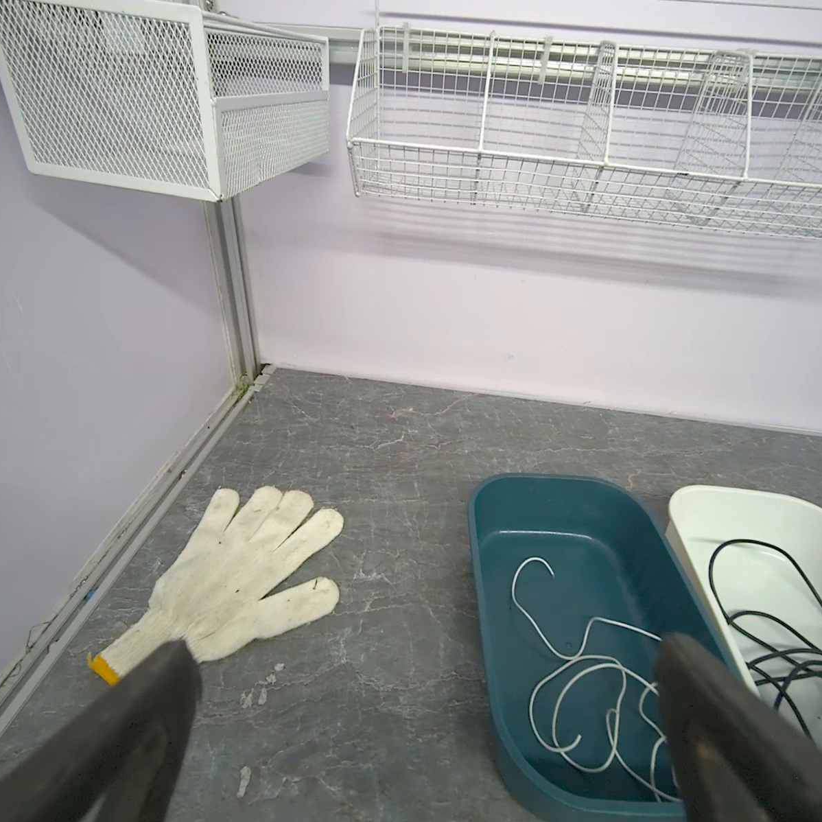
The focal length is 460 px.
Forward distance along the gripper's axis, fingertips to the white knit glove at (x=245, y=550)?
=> 26.4 cm
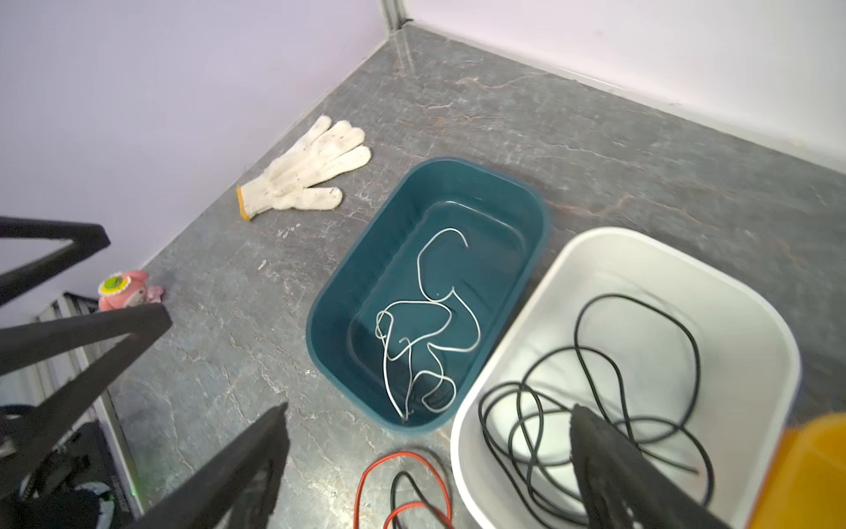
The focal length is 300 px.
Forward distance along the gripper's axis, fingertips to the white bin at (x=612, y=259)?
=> 18.5 cm
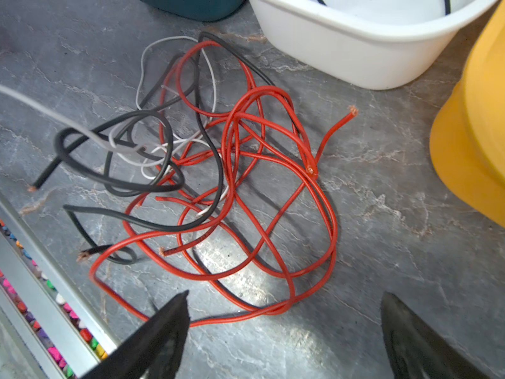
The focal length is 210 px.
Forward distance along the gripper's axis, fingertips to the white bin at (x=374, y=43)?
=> 6.6 cm
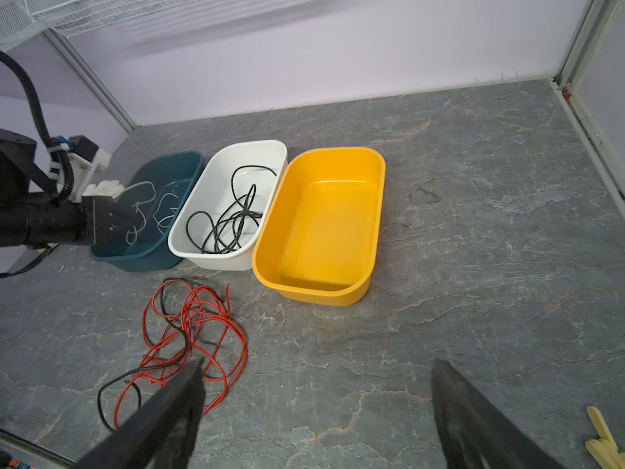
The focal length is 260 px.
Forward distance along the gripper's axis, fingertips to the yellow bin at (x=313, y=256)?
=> 28.0 cm
